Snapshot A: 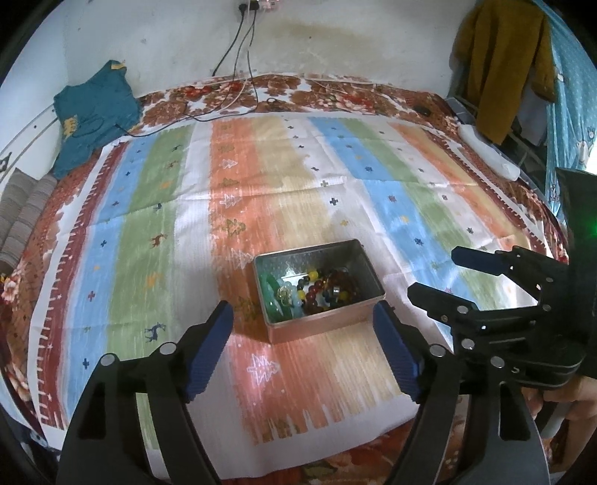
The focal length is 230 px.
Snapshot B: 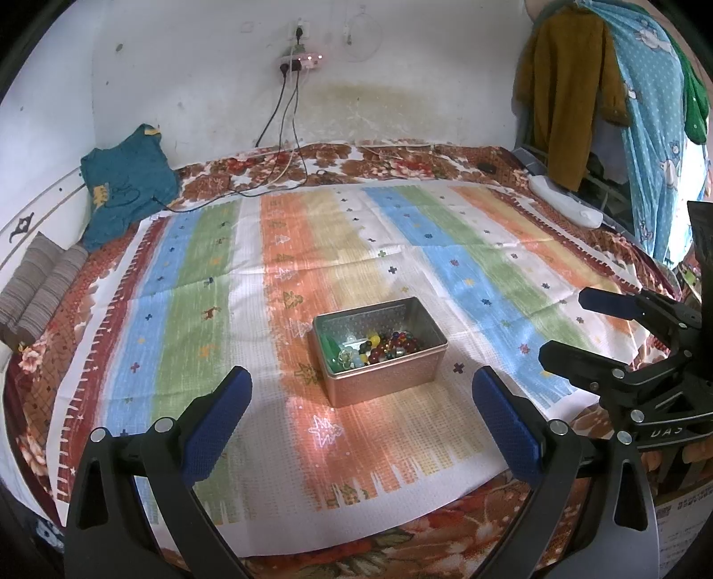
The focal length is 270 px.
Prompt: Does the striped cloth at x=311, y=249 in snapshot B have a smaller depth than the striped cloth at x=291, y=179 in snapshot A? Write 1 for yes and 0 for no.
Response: 0

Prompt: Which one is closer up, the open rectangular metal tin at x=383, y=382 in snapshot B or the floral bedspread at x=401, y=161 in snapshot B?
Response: The open rectangular metal tin.

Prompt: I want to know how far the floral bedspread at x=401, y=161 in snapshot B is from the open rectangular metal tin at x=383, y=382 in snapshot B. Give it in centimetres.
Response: 97.9 centimeters.

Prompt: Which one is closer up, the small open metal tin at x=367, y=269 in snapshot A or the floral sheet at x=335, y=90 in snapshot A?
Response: The small open metal tin.

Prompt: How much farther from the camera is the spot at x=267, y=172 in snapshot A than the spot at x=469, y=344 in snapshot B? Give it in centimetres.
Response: 10.8 centimeters.

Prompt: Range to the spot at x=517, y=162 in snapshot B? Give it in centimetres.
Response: 110.5 centimeters.

